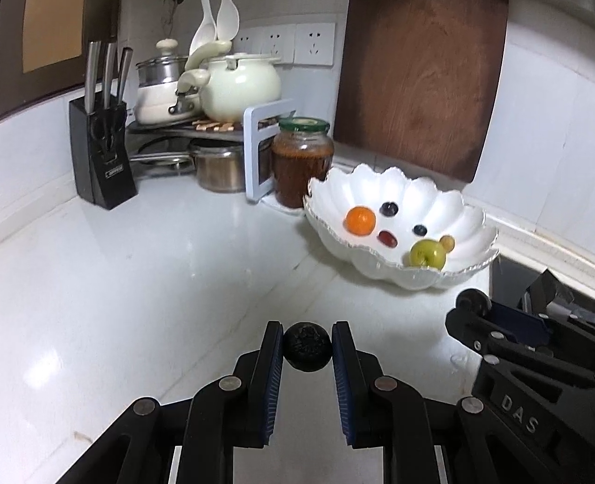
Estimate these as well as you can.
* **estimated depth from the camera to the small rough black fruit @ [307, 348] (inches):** 4.4
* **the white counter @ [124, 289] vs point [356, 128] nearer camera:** white counter @ [124, 289]
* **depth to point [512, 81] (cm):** 31.4
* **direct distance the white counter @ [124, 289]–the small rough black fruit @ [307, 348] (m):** 0.305
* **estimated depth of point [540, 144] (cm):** 33.2
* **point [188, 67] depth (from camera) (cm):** 45.7
